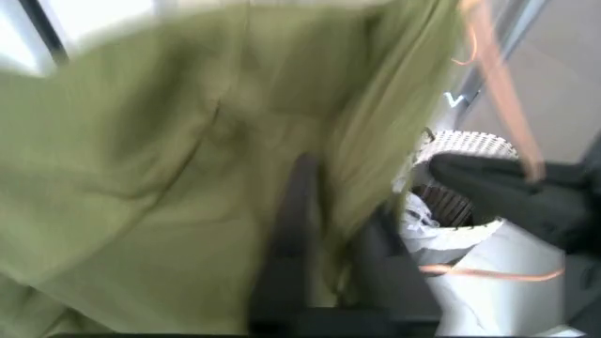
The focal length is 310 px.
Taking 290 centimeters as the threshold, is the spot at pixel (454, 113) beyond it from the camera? No.
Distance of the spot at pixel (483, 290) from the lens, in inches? Roughly 46.2 inches from the viewpoint.
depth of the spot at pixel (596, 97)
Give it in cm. It's roughly 115.0 centimeters from the lens.
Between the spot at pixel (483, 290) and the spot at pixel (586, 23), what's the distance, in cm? Straight line: 109.5 centimeters.
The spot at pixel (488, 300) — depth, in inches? Its depth is about 45.3 inches.
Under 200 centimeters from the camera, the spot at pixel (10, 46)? Yes.
